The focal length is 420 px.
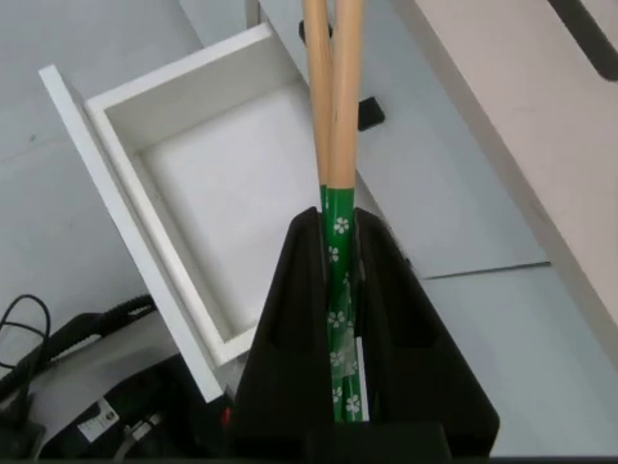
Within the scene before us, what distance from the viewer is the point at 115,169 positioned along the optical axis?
448 millimetres

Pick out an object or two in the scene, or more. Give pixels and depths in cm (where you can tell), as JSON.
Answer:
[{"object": "chopsticks", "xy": [328, 105]}, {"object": "open drawer", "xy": [117, 193], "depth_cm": 40.9}]

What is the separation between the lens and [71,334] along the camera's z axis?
686 mm

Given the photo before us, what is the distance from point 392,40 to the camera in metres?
0.259

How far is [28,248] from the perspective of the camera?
908 mm

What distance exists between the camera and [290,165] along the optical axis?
0.599 meters

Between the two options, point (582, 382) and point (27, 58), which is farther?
point (27, 58)

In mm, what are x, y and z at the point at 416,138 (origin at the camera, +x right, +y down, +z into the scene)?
(73, -64, 291)

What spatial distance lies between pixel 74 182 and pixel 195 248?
0.518 metres

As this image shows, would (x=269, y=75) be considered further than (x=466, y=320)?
Yes

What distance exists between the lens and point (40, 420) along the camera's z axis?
655 mm

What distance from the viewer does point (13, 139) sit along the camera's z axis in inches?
36.78

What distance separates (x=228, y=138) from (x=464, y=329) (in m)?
0.401

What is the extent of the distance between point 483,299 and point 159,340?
1.782 ft

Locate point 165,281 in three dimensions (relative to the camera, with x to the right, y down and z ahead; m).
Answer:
(-0.142, 0.049, 0.412)

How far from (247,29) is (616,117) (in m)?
0.436

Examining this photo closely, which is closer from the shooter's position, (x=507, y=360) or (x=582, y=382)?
(x=582, y=382)

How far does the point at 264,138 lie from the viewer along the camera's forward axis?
601mm
